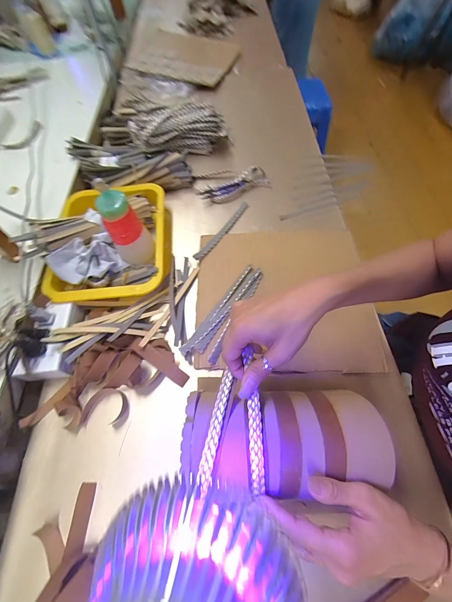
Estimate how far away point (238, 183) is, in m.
0.553
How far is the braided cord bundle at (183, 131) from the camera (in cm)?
60.0
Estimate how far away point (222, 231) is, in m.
0.513
